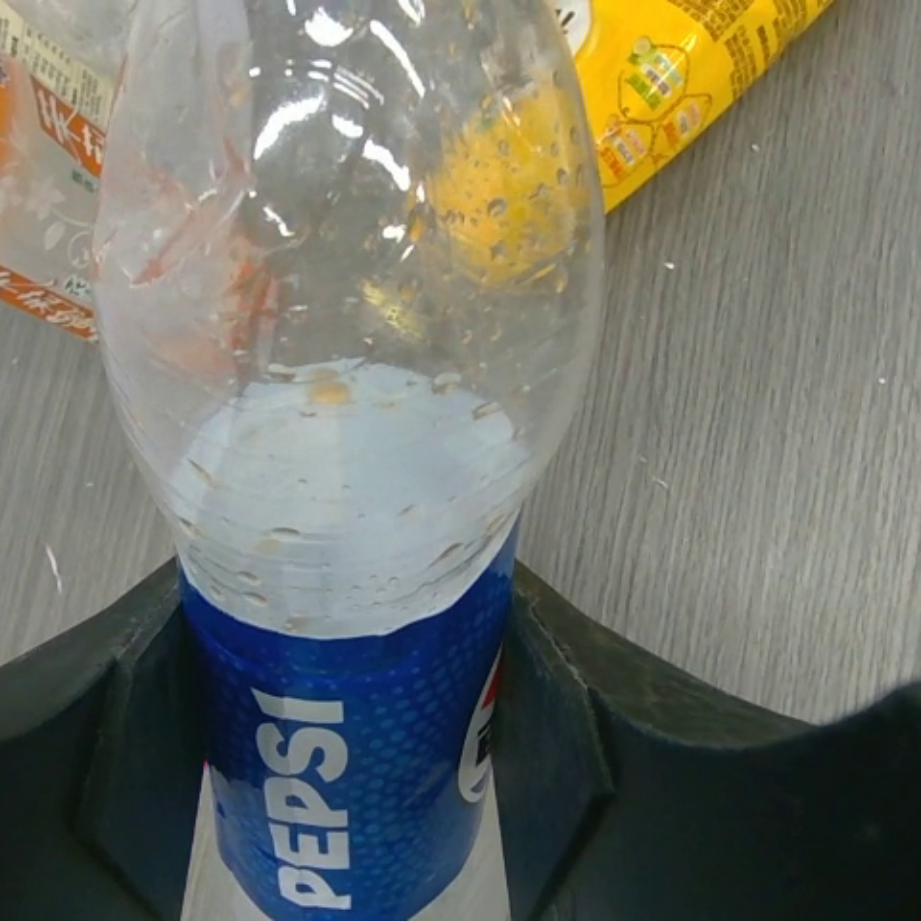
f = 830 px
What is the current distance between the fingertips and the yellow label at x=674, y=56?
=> Something like 7.7 in.
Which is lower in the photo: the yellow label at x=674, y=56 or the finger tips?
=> The finger tips are lower in the photo.
